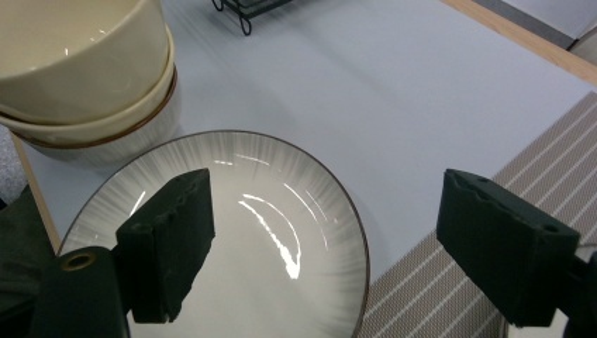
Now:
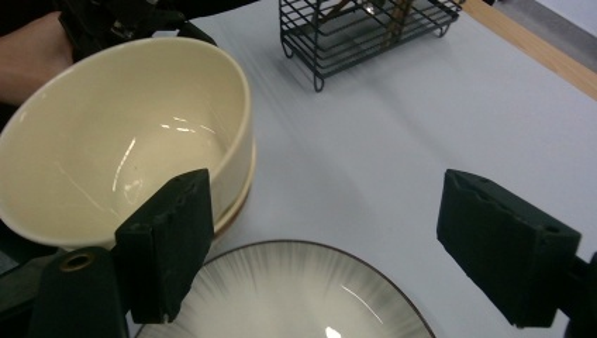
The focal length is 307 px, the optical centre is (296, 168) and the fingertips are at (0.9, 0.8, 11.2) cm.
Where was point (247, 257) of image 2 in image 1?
[179, 147]
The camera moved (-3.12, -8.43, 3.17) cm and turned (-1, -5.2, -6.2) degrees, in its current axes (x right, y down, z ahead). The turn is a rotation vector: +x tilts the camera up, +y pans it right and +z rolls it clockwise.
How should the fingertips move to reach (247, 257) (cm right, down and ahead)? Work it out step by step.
In image 1: (179, 147)
Lens distortion: small
Without the rotation = (179, 147) rotated by (1, 5.2, 6.2) degrees = (213, 132)
Disparity in y = 132 − 257 = -125 px
Pixels from centre = 132 − 168 = -36 px
Depth = (focal length × move down − pixels from centre × move ahead) ÷ disparity = (307 × (-8.43) − (-36) × 3.17) ÷ (-125) = (-2588.01 − (-114.12)) ÷ (-125) = -2473.89 ÷ (-125) = 19.8 cm
Right of the camera = (x − centre x) × depth ÷ focal length = (247 − 296) × 19.8 ÷ 307 = -3.2 cm
Down from the camera = (y − centre y) × depth ÷ focal length = (257 − 168) × 19.8 ÷ 307 = 5.7 cm
Offset = (right, down, depth) − fingertips = (-3.2, 5.7, 19.8) − (0.9, 0.8, 11.2) = (-4.1, 4.9, 8.6) cm
If I closed now, would that point be between the fingertips? no
